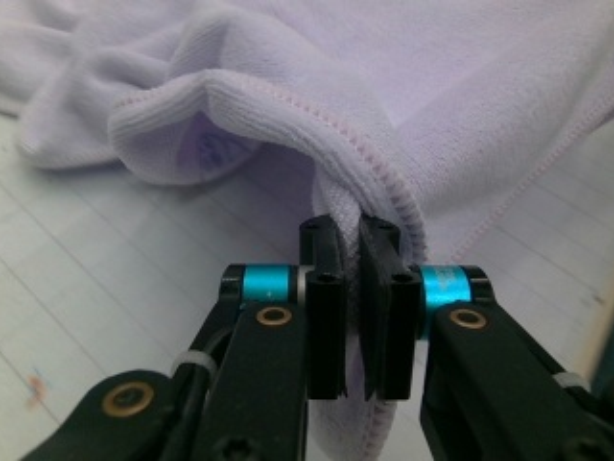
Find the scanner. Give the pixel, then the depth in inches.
This photo doesn't show any scanner.
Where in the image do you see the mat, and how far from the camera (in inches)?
x=14, y=260, 6.5 in
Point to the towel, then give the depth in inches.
x=436, y=106, 5.2 in
